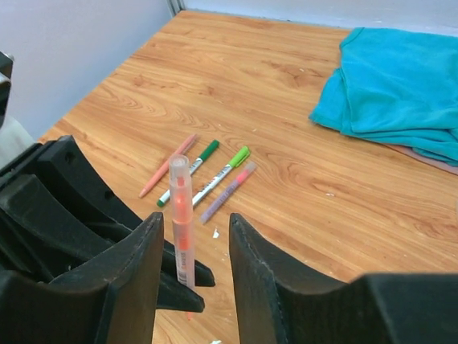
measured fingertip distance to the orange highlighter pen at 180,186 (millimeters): 24
